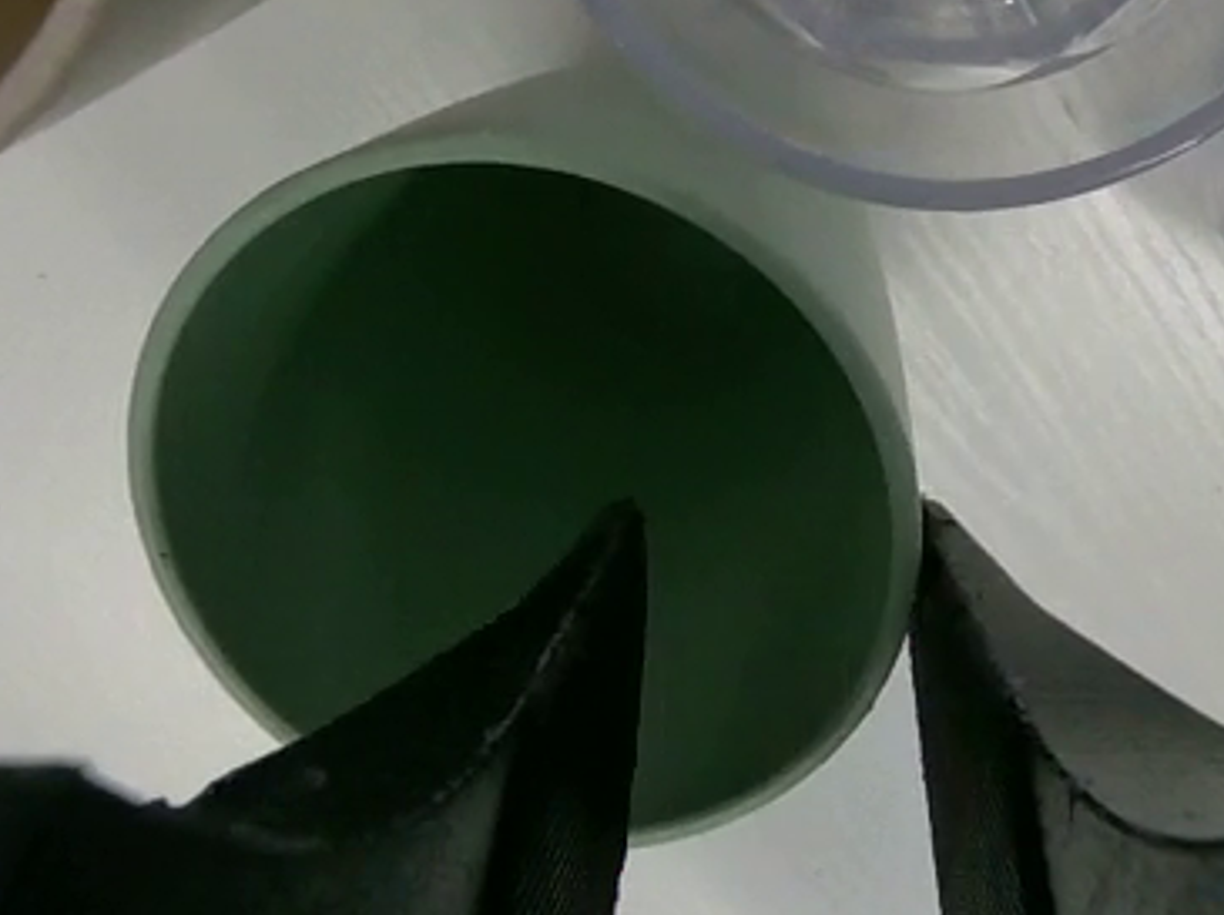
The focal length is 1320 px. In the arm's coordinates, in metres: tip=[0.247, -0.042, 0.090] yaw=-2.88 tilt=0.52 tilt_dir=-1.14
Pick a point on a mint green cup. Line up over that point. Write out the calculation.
Mint green cup: at (521, 313)
Where the gripper would land: (800, 388)
Error right in the picture: about -0.043 m
Error up in the picture: about 0.007 m
Picture right, in the arm's axes = (cos(yaw), sin(yaw)) = (cos(-2.88), sin(-2.88)) = (-0.966, -0.259)
Picture up, in the arm's axes = (-sin(yaw), cos(yaw)) = (0.259, -0.966)
Move = error right * picture right + error up * picture up = -0.043 * (-0.966, -0.259) + 0.007 * (0.259, -0.966) = (0.043, 0.004) m
Goal = tip + move = (0.247, -0.042) + (0.043, 0.004) = (0.290, -0.038) m
Distance to move = sqrt(0.043^2 + 0.004^2) = 0.043 m
Already lined up (within 0.02 m)? 0.043 >= 0.02, so no
